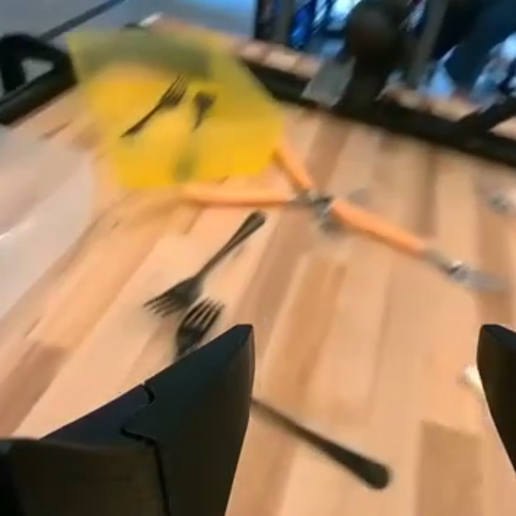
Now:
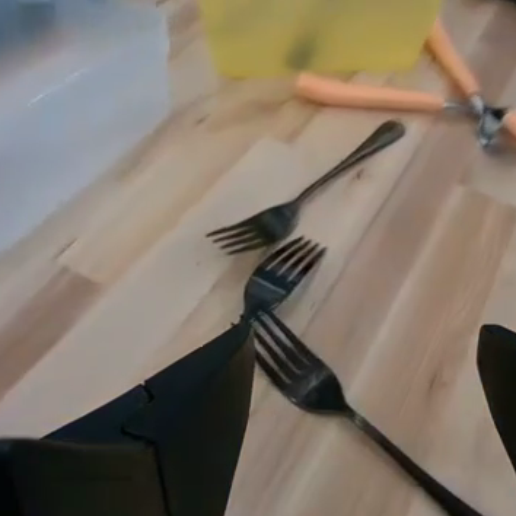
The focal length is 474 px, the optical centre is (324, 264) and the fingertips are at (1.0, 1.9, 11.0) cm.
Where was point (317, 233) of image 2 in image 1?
[216, 296]
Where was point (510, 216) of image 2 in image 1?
[340, 271]
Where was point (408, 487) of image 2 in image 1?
[294, 440]
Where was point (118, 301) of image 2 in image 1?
[84, 357]
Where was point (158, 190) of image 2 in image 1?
[95, 277]
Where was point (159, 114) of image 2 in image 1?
[85, 221]
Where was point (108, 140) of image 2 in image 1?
[53, 245]
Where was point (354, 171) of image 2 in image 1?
[236, 249]
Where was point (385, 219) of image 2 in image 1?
[260, 280]
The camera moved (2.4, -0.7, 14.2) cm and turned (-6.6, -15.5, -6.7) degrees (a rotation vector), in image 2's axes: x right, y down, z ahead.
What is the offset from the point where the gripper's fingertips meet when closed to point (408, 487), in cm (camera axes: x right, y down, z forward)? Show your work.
In image 1: (294, 440)
Lens distortion: small
Without the rotation = (294, 440) rotated by (6.6, 15.5, 6.7) degrees = (405, 385)
Disparity in y = 385 − 487 = -102 px
Pixels from centre = 385 − 264 = 121 px
Depth = (focal length × move down − pixels from centre × move ahead) ÷ disparity = (474 × (-0.7) − 121 × 14.2) ÷ (-102) = (-331.8 − 1718.2) ÷ (-102) = -2050 ÷ (-102) = 20.1 cm
Right of the camera = (x − centre x) × depth ÷ focal length = (408 − 324) × 20.1 ÷ 474 = 3.6 cm
Down from the camera = (y − centre y) × depth ÷ focal length = (487 − 264) × 20.1 ÷ 474 = 9.5 cm
Offset = (right, down, depth) − fingertips = (3.6, 9.5, 20.1) − (1.0, 1.9, 11.0) = (2.6, 7.6, 9.1) cm
Would closing now pinch that exact spot? no
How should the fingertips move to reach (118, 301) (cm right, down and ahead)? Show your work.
In image 1: (84, 357)
Lens distortion: small
Without the rotation = (84, 357) rotated by (6.6, 15.5, 6.7) degrees = (226, 277)
Disparity in x = 226 − 118 = 108 px
Pixels from centre = 226 − 324 = -98 px
Depth = (focal length × move right − pixels from centre × move ahead) ÷ disparity = (474 × 2.4 − (-98) × 14.2) ÷ 108 = (1137.6 − (-1391.6)) ÷ 108 = 2529.2 ÷ 108 = 23.4 cm
Right of the camera = (x − centre x) × depth ÷ focal length = (118 − 324) × 23.4 ÷ 474 = -10.2 cm
Down from the camera = (y − centre y) × depth ÷ focal length = (301 − 264) × 23.4 ÷ 474 = 1.8 cm
Offset = (right, down, depth) − fingertips = (-10.2, 1.8, 23.4) − (1.0, 1.9, 11.0) = (-11.2, -0.1, 12.4) cm
Would closing now pinch that exact spot? no
